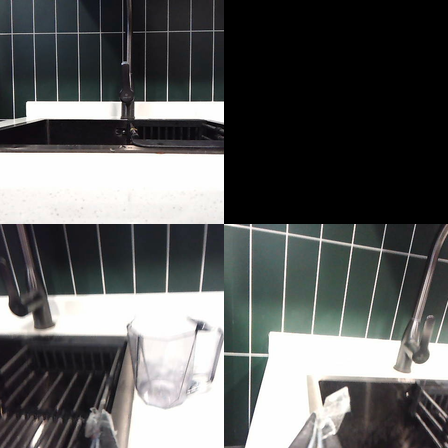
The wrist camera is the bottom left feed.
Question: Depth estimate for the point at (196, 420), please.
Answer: 23.6 cm.

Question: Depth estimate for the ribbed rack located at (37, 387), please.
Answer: 41.6 cm.

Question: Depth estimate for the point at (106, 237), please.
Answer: 47.9 cm.

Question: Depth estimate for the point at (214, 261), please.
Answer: 45.8 cm.

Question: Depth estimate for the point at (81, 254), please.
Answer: 50.5 cm.

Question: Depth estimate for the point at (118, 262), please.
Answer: 49.7 cm.

